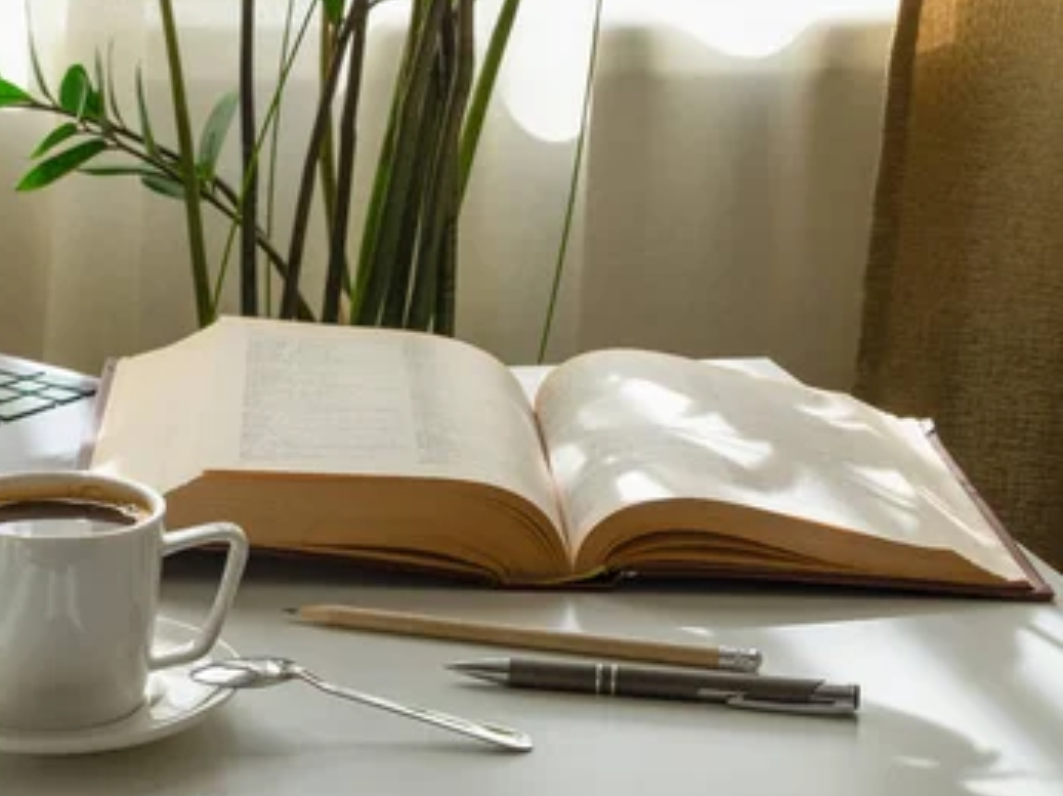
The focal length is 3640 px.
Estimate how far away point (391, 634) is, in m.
1.285
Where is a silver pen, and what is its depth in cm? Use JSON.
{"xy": [668, 683], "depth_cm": 122.1}
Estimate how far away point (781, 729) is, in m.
1.203
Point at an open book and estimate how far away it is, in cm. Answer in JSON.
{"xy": [545, 468], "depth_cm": 139.9}
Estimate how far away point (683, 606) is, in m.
1.322
